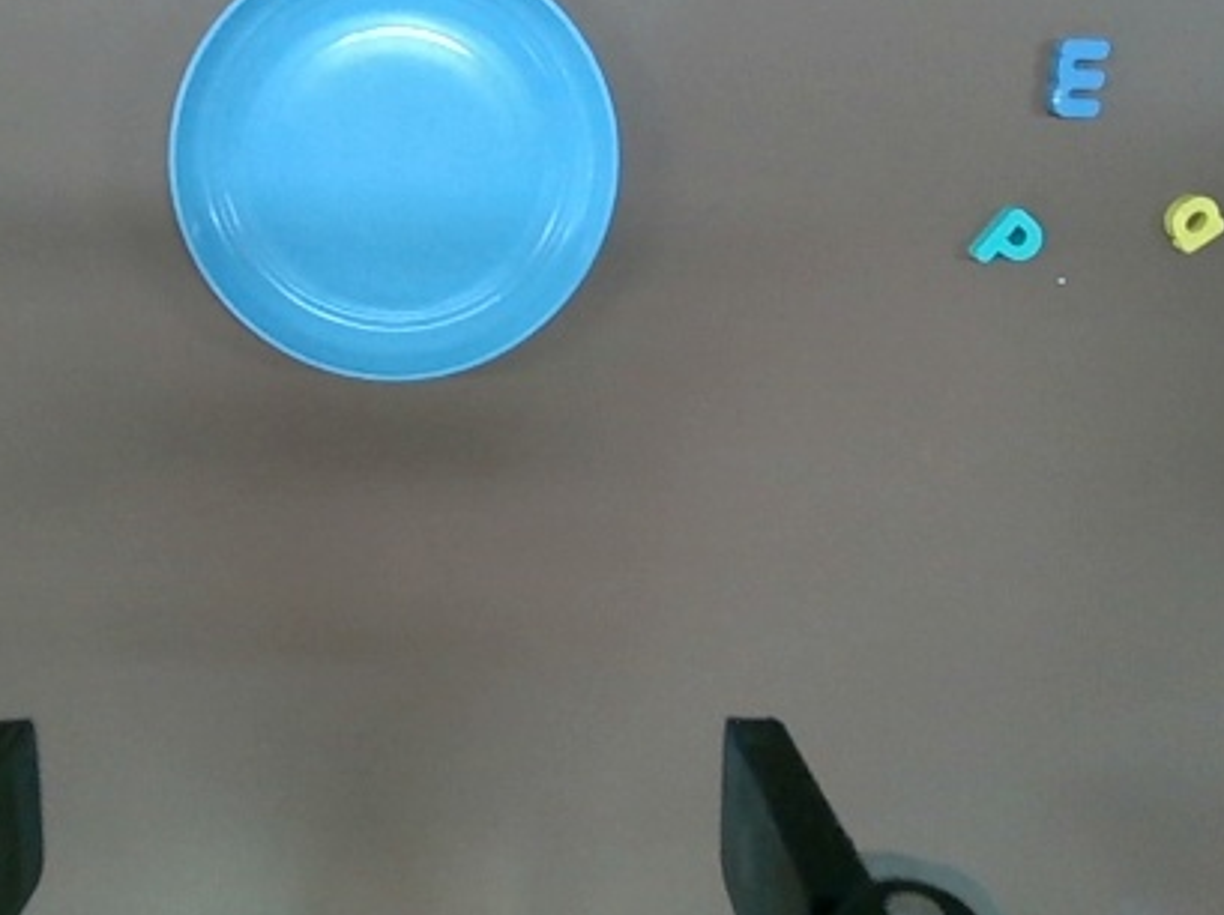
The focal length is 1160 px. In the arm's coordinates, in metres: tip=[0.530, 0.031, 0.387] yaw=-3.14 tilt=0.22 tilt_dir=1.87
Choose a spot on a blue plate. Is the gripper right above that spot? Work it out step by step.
Blue plate: pixel (396, 159)
Where the gripper would land: (379, 193)
Gap right in the image: about 0.009 m
Gap up in the image: about 0.015 m
Image right, in the arm's axes = (cos(yaw), sin(yaw)) = (cos(-3.14), sin(-3.14)) = (-1.000, -0.002)
Image up, in the arm's axes = (-sin(yaw), cos(yaw)) = (0.002, -1.000)
Move = gap right * image right + gap up * image up = 0.009 * (-1.000, -0.002) + 0.015 * (0.002, -1.000) = (-0.009, -0.015) m
Target = tip + move = (0.530, 0.031) + (-0.009, -0.015) = (0.521, 0.016) m
Distance to move = sqrt((-0.009)^2 + (-0.015)^2) = 0.017 m
Lined up (within 0.02 m)? 0.017 < 0.02, so yes
